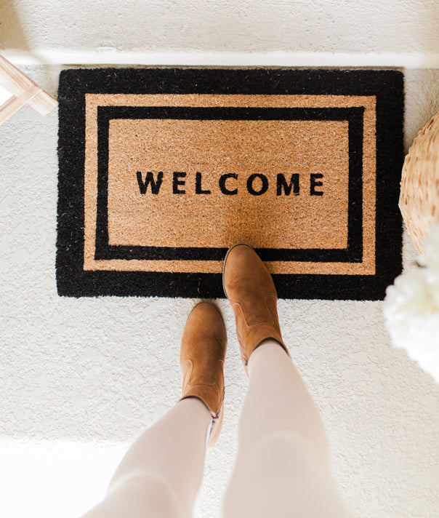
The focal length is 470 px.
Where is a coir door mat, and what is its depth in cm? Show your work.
Location: (228, 179)
Edges: (59, 182), (400, 176)
Span in the image = sqrt((400 - 59)^2 + (182 - 176)^2) = 341 px
Actual span: about 70.7 cm
Distance from the camera = focal length * actual span / span in the image = 470 * 70.7 / 341 = 97.4 cm
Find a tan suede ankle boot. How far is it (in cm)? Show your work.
Location: (205, 361)
Edges: (200, 303), (211, 444)
Span in the image = sqrt((211 - 200)^2 + (444 - 303)^2) = 141 px
Actual span: about 28.3 cm
Distance from the camera = focal length * actual span / span in the image = 470 * 28.3 / 141 = 94.3 cm
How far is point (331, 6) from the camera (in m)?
0.922
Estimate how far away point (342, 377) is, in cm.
97.9
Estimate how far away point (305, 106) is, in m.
0.958
